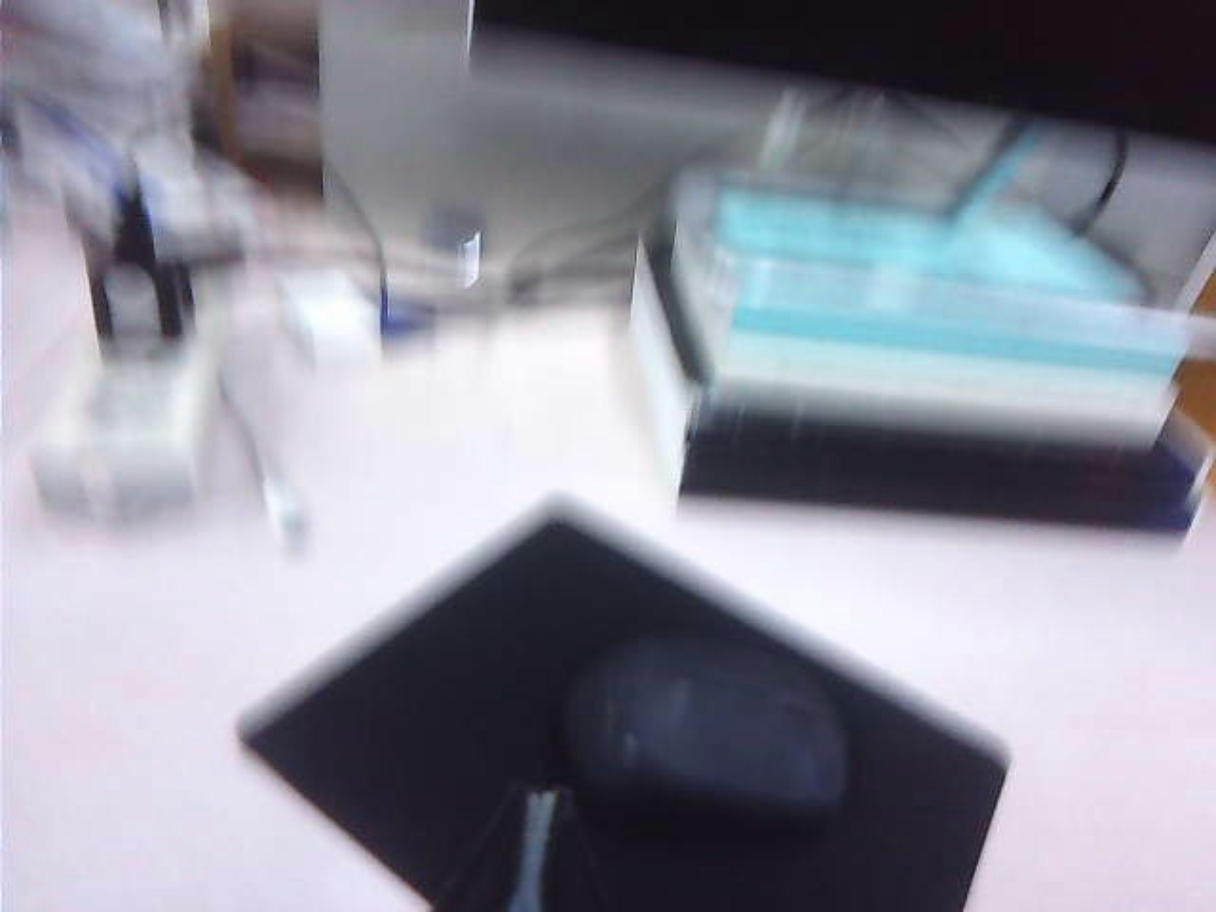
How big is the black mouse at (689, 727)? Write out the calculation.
True size ≈ 9.5 cm
Endpoints: (564, 715), (844, 742)
Size in pixels = √((844 - 564)² + (742 - 715)²) = 281 px
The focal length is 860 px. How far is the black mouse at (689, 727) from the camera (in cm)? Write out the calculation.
Depth = focal length × true size / size in pixels = 860 × 9.5 / 281 = 29.1 cm
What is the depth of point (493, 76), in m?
0.569
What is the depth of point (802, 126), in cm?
57.8
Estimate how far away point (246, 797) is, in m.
0.268
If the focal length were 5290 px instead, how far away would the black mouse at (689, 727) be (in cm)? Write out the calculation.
Depth = focal length × true size / size in pixels = 5290 × 9.5 / 281 = 178.8 cm
